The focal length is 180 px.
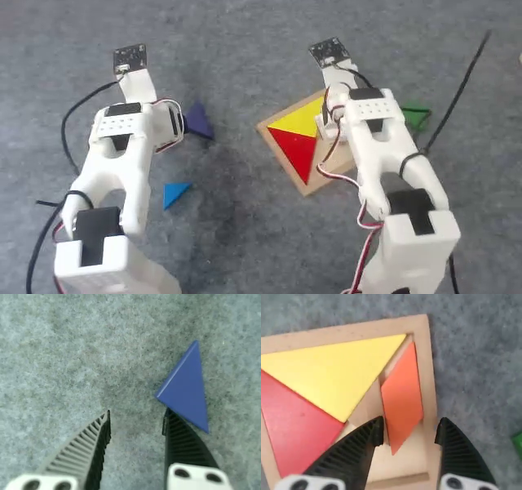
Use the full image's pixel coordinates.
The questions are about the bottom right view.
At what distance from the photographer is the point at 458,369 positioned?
0.128 m

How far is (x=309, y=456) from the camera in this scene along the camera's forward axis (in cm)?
12.4

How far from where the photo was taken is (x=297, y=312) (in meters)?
0.115

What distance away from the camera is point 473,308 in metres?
0.122

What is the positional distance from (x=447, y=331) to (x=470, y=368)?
3.0 cm

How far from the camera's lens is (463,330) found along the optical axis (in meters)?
0.124

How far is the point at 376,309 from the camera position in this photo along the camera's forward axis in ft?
0.387

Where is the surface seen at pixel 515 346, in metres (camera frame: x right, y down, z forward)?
(0.083, -0.032, 0.128)

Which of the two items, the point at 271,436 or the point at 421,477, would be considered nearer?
the point at 271,436

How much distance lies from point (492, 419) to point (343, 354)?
0.114m

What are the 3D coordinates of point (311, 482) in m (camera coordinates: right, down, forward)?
(-0.032, 0.035, 0.071)

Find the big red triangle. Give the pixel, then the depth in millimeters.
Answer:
[294,429], 119 millimeters

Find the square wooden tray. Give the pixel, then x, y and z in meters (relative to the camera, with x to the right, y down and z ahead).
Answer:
[343,330], at (-0.032, -0.037, 0.111)

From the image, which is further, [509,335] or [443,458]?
[509,335]

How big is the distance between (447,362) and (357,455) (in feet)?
0.273

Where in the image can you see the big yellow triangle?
(339, 372)

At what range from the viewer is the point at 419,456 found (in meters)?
0.138

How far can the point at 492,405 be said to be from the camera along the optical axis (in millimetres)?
135

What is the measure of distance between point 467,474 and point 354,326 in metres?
0.099
